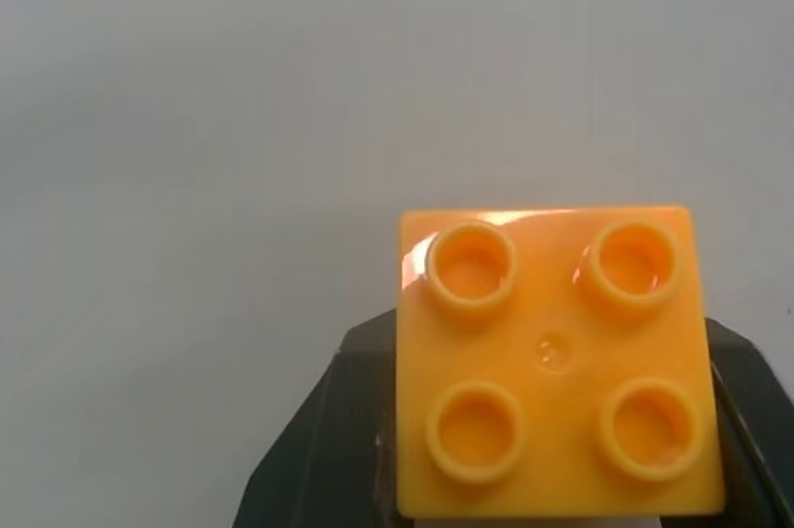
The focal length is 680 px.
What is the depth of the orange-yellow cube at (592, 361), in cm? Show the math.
Real size ≈ 3.4 cm
Edge pixels: (398, 366), (708, 359)
Apparent size = √((708 - 398)² + (366 - 359)²) = 310 px
Distance = focal length · real size / apparent size = 680 · 3.4 / 310 = 7.5 cm
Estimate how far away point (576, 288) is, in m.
0.076
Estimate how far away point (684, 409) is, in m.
0.069
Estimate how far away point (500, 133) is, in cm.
12.2
